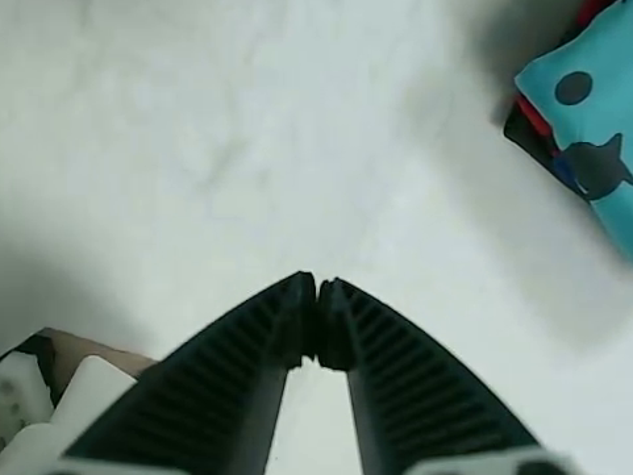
> Estimate the distance that separates the spot at (141,301) and the spot at (358,183). (Unit: cm)
10.0 centimeters
> Estimate the distance that separates the spot at (32,403) and the spot at (75,246). (Unit: cm)
6.3 centimeters
> Estimate the distance that separates the spot at (29,371) and the spot at (417,29). (Unit: cm)
20.0 centimeters
